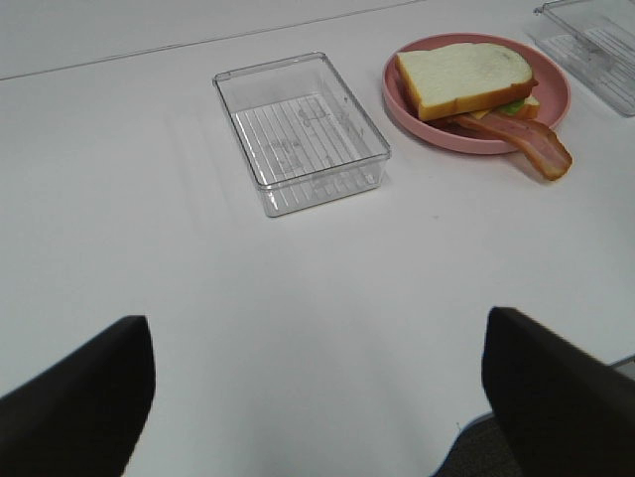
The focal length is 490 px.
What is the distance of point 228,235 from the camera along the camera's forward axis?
0.458m

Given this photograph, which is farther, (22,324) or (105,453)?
(22,324)

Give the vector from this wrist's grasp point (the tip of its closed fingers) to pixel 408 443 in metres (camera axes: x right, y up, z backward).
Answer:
(0.063, -0.123, -0.216)

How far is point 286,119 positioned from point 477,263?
272 millimetres

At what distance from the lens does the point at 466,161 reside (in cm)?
52.1

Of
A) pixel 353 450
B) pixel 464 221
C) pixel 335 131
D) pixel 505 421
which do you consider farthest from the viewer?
pixel 335 131

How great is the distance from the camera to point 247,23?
2.339ft

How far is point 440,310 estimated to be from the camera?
1.328ft

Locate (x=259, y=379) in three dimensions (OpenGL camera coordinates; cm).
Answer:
(-4.2, -12.1, -36.7)

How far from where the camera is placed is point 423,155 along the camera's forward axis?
52.9 cm

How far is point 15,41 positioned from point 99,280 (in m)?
0.457

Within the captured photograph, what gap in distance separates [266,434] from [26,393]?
0.286 m

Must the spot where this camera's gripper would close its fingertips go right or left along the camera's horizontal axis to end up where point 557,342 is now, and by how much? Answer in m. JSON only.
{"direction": "right", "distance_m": 0.048}

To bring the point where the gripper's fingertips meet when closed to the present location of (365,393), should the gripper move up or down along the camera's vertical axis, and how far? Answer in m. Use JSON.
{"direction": "down", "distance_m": 0.097}

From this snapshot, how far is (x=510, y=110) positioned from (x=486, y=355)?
1.556 feet

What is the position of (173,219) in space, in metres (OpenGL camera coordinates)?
(-0.137, -0.002, -0.472)

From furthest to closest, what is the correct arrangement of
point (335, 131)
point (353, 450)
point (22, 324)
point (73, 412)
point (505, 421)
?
1. point (335, 131)
2. point (22, 324)
3. point (353, 450)
4. point (505, 421)
5. point (73, 412)

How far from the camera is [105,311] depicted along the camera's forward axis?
40.6 centimetres

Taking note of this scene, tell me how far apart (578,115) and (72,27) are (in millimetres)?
683

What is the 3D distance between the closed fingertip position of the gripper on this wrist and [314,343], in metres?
0.274

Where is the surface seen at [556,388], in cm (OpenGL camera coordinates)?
(4.4, -3.1, -9.0)

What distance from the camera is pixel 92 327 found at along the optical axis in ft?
1.301

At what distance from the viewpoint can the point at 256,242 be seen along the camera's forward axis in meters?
0.452

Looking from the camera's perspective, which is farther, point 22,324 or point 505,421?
point 22,324

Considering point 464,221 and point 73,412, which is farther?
point 464,221

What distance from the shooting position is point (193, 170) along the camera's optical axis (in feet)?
1.692
